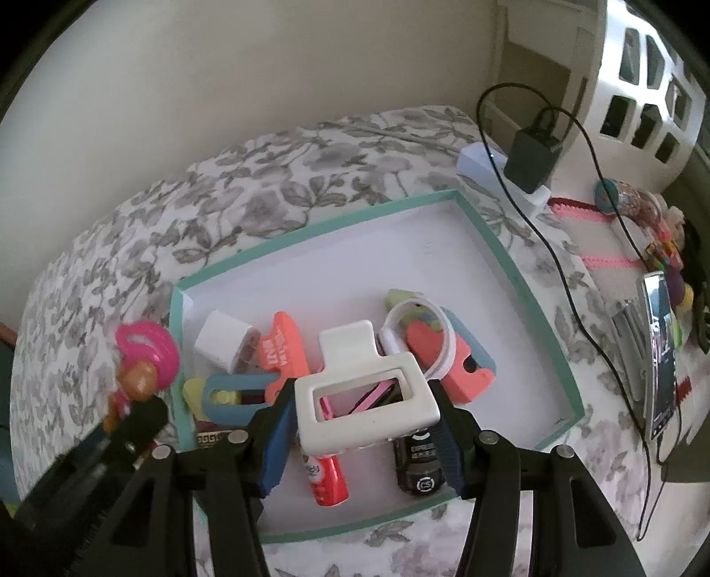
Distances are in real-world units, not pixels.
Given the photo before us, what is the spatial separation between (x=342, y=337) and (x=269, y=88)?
0.468m

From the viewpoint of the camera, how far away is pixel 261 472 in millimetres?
64

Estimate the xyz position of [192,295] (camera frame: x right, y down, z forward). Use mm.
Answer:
(-168, -17, 237)

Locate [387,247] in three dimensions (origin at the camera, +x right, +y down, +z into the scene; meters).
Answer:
(0.025, -0.059, 0.244)

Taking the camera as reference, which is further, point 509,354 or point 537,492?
point 509,354

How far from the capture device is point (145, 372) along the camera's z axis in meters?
0.095

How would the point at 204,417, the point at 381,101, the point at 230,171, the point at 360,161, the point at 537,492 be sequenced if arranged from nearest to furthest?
the point at 537,492
the point at 204,417
the point at 360,161
the point at 230,171
the point at 381,101

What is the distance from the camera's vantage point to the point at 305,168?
31.2cm

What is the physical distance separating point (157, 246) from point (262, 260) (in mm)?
196

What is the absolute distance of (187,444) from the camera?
0.163 meters

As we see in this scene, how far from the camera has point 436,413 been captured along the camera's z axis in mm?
88

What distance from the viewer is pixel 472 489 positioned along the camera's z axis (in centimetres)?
6.0

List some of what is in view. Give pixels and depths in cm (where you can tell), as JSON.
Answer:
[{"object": "black tube", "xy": [420, 462], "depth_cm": 14.7}, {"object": "white cube", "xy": [220, 340], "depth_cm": 19.2}, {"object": "shallow white tray", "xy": [507, 264], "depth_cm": 20.4}, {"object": "coral tag", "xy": [284, 355], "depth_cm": 17.9}, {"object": "white hair clip", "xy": [366, 391]}]

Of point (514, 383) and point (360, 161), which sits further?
point (360, 161)

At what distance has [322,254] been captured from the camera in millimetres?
246

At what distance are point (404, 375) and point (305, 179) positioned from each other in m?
0.272

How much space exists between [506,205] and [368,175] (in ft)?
0.538

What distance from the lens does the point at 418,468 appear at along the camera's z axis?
148mm
